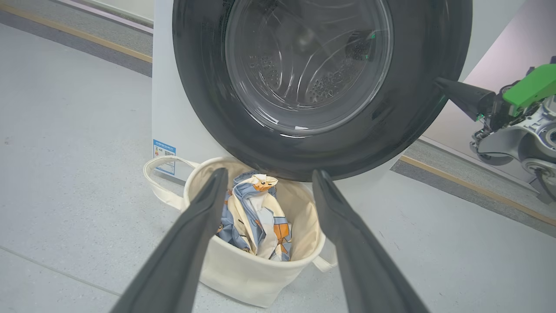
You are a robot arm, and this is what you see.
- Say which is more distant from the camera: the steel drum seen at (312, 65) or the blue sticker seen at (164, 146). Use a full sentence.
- Depth comparison of the steel drum seen at (312, 65) and the blue sticker seen at (164, 146): the farther is the blue sticker.
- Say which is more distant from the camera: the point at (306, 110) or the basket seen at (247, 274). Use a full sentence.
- Depth comparison of the point at (306, 110) and the basket seen at (247, 274): the farther is the point at (306, 110).
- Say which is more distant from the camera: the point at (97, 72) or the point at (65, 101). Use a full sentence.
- Depth comparison of the point at (97, 72) and the point at (65, 101): the farther is the point at (97, 72).
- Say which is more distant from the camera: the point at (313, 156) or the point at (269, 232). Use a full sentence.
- Depth comparison of the point at (313, 156) and the point at (269, 232): the farther is the point at (313, 156).
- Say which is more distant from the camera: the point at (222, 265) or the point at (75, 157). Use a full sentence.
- Depth comparison of the point at (222, 265) and the point at (75, 157): the farther is the point at (75, 157).
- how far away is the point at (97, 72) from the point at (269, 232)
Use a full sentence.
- The 3D distance between the point at (269, 232) and the point at (97, 72) comes to 1284 millimetres.
